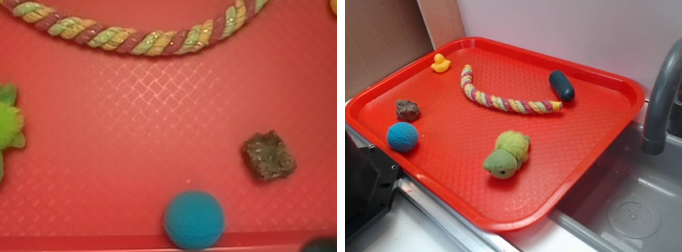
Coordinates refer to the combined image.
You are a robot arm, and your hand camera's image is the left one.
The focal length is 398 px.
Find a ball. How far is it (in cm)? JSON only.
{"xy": [193, 221], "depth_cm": 26.9}
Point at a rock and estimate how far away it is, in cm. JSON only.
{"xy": [270, 157], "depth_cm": 28.5}
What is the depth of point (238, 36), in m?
0.303
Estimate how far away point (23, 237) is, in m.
0.289
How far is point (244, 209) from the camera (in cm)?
29.1
